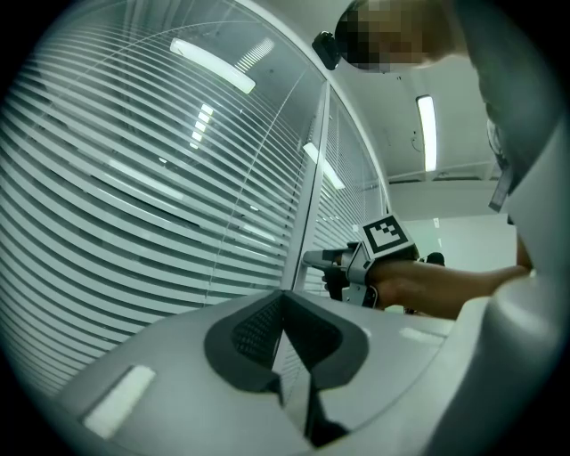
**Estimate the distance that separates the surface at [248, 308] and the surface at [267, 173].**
26.1 centimeters

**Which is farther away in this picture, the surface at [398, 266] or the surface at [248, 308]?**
The surface at [398, 266]

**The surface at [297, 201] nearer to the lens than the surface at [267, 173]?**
No

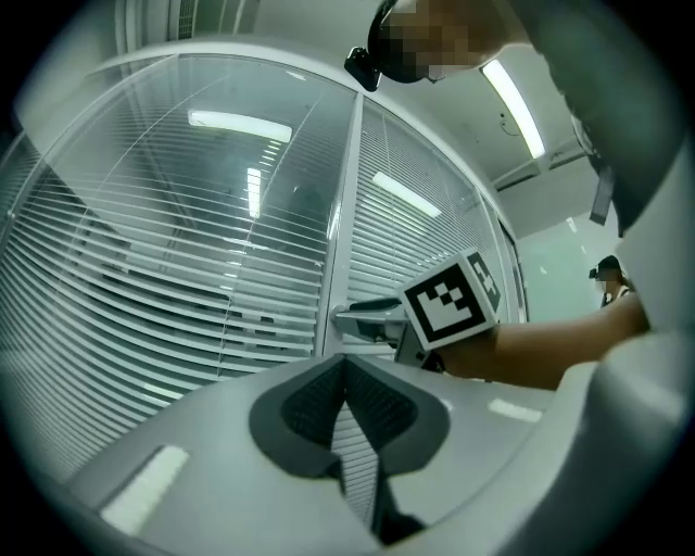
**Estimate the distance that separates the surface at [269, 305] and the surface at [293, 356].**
9.4 centimeters

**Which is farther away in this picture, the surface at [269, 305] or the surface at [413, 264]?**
The surface at [413, 264]

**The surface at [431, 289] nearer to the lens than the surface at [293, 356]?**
Yes

